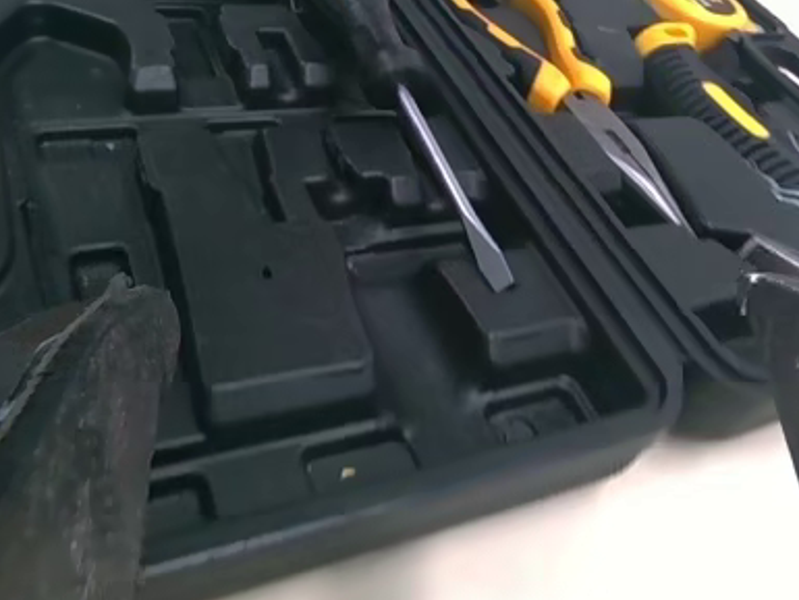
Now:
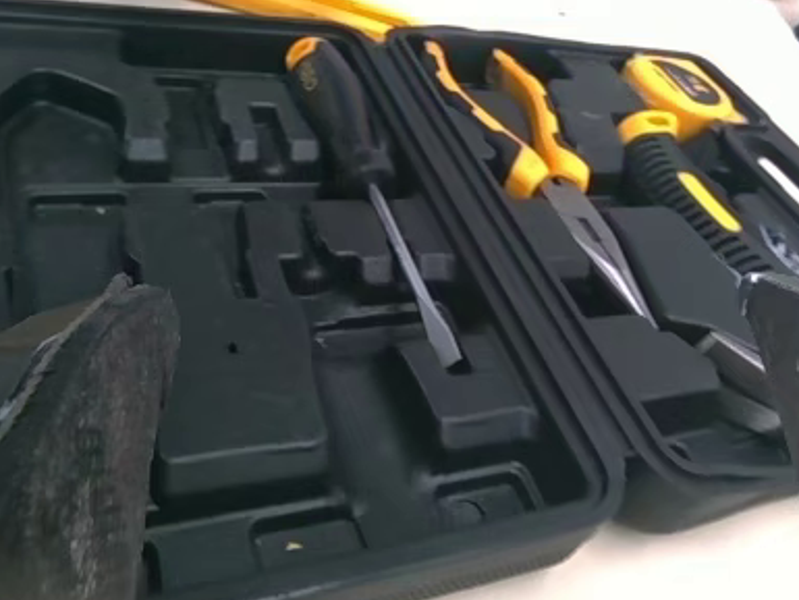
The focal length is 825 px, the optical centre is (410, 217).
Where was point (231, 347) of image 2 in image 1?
[265, 272]
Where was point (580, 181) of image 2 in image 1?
[602, 94]
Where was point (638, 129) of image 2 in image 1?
[656, 41]
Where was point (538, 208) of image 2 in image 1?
[564, 122]
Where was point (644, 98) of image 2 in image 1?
[658, 10]
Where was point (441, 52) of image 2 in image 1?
out of view
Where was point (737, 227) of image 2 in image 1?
[766, 134]
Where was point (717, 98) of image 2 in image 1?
[731, 8]
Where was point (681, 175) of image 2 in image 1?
[705, 85]
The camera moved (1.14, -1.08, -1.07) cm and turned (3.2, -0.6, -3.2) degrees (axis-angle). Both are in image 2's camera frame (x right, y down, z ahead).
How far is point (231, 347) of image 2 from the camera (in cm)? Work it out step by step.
Same point in image 1: (265, 272)
Lens distortion: small
Without the rotation = (265, 272) rotated by (-3.2, 0.6, 3.2) degrees = (269, 310)
Shift in x = 269 - 231 = 38 px
Pixels from centre = 269 - 410 = -141 px
Depth = (focal length * move right - pixels from centre * move ahead) / shift = (825 * 1.14 - (-141) * (-1.07)) / 38 = (940.5 - 150.87) / 38 = 789.63 / 38 = 20.8 cm
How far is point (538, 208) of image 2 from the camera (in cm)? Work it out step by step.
Same point in image 1: (564, 122)
Lens distortion: small
Without the rotation = (564, 122) rotated by (-3.2, 0.6, 3.2) degrees = (576, 177)
Shift in x = 576 - 538 = 38 px
Pixels from centre = 576 - 410 = 166 px
Depth = (focal length * move right - pixels from centre * move ahead) / shift = (825 * 1.14 - 166 * (-1.07)) / 38 = (940.5 - (-177.62)) / 38 = 1118.12 / 38 = 29.4 cm
